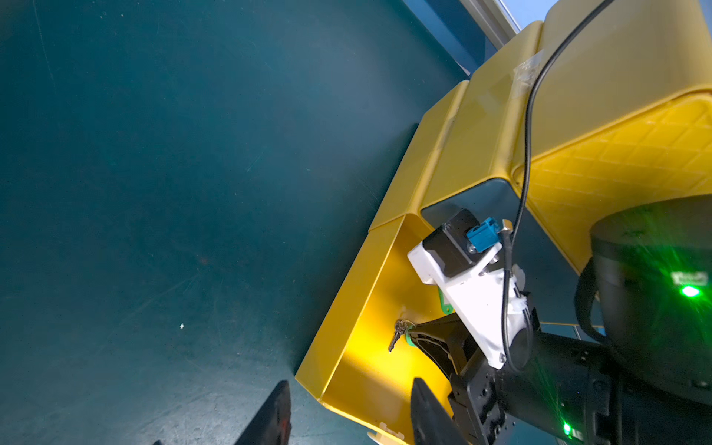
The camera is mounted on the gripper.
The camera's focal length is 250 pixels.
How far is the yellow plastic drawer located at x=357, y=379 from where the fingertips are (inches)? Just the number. 6.1
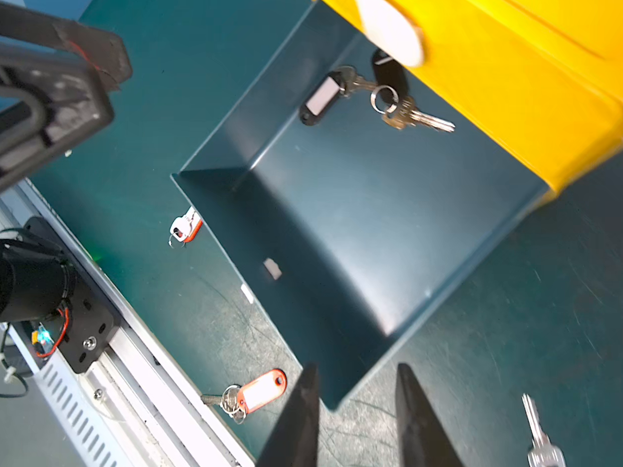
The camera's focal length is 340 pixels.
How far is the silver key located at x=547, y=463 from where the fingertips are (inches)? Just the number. 10.1
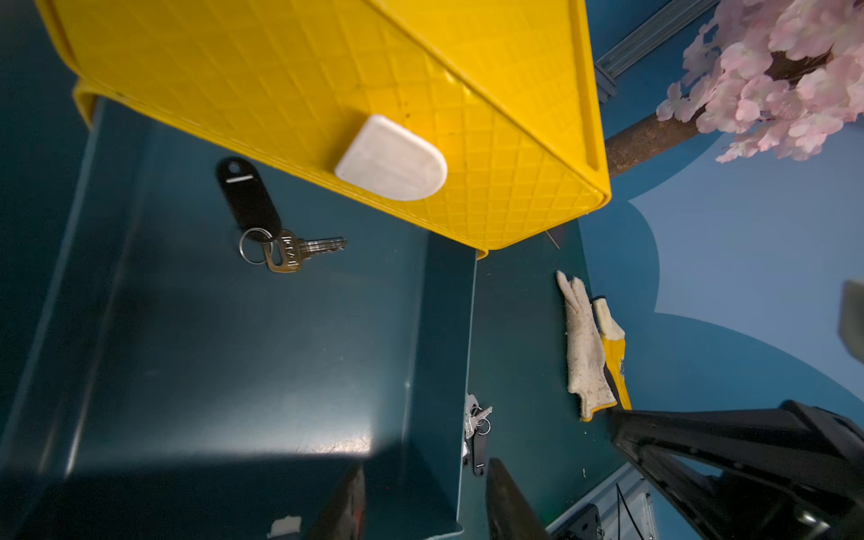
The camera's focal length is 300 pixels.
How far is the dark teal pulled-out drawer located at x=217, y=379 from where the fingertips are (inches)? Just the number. 5.0
